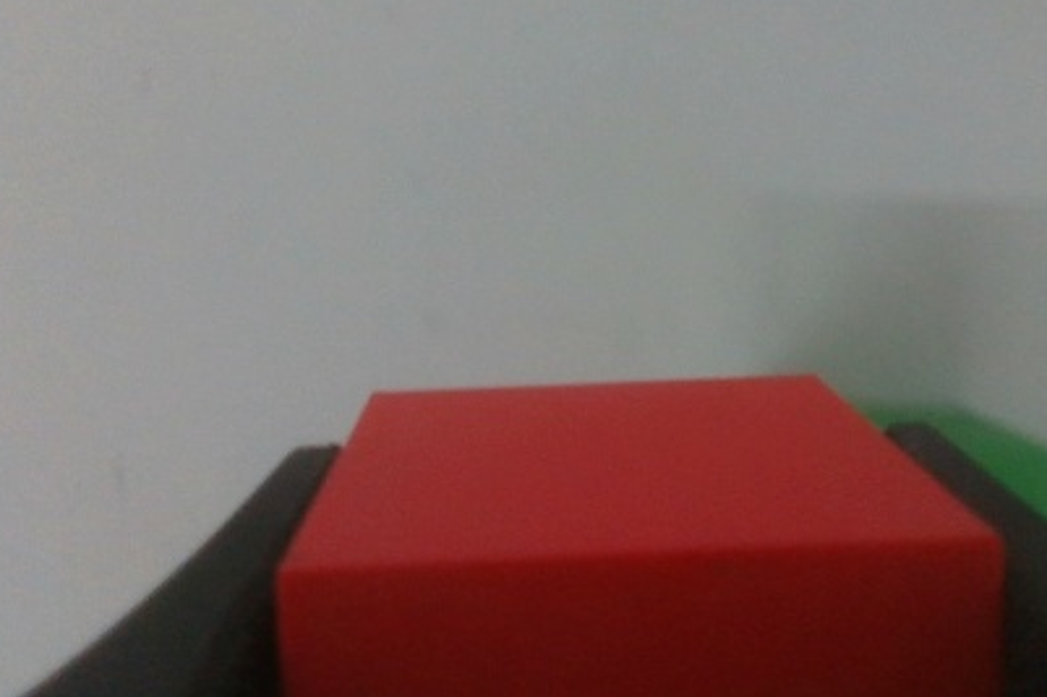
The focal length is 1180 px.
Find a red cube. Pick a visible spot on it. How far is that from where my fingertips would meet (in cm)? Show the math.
Where the fingertips would meet: at (626, 538), depth ≈ 11.9 cm
Red cube: at (620, 541), depth ≈ 9.7 cm
Ahead = object depth - fingertip depth = 9.7 - 11.9 = -2.2 cm
Right of the fingertips ≈ -0.1 cm
Down from the fingertips ≈ -0.6 cm
Total distance = √(ahead² + right² + down²) = √((-2.2)² + (-0.1)² + (-0.6)²) = 2.3 cm
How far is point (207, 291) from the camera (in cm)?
25.7
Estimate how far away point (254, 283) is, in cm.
25.8
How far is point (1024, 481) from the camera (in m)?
0.27
